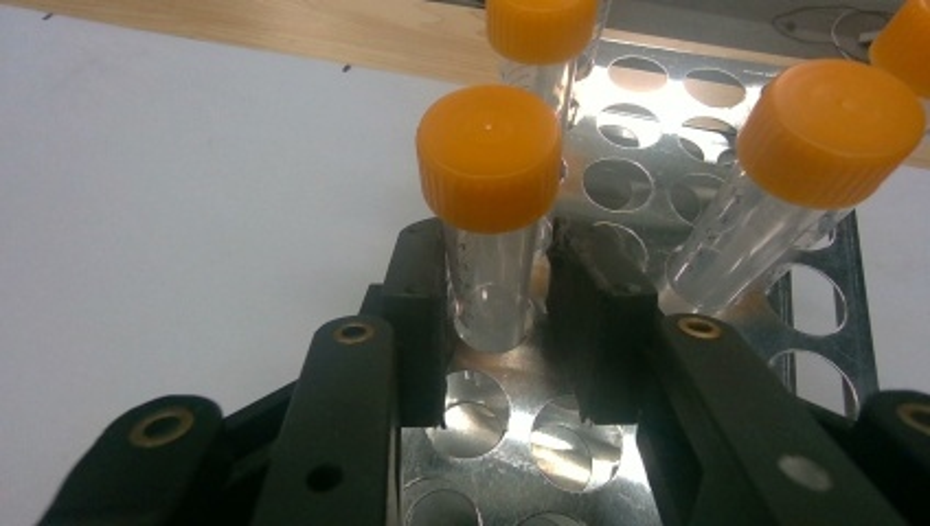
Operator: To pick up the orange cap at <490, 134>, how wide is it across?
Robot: 0.7 inches.
